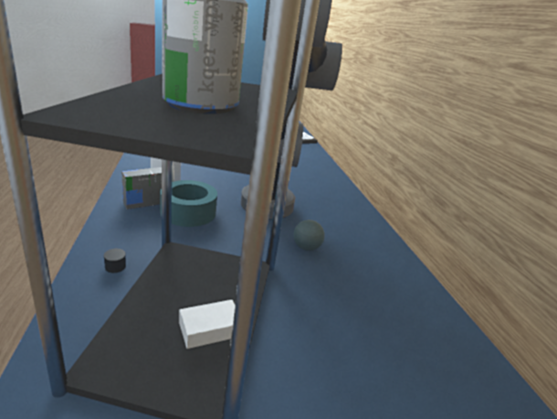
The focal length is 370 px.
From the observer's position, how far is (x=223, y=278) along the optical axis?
569 mm

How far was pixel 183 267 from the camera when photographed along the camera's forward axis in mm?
577

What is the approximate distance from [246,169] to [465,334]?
479 millimetres

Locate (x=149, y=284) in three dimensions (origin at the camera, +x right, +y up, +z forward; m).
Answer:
(-0.191, -0.109, 0.531)

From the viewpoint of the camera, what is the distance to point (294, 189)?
36.71 inches

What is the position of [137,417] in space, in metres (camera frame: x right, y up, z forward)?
(-0.145, -0.212, 0.373)

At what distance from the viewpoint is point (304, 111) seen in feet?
5.857

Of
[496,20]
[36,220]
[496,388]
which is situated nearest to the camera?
[36,220]

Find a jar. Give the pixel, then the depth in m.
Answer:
(203, 38), 0.290 m

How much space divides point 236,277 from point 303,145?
30.61 inches

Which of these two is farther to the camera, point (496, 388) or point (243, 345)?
point (496, 388)

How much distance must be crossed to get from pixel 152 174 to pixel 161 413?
0.469 metres

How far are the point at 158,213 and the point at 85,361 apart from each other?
1.209 feet

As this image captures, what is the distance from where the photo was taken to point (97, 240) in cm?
62.3

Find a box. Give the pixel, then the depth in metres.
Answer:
[141,188], 0.725 metres

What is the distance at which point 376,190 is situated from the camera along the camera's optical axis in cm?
106.7

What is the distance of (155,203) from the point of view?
759 millimetres

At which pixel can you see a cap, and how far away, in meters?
(115, 261), 0.547 meters

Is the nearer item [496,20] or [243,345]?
[243,345]

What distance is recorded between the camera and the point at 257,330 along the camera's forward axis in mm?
503
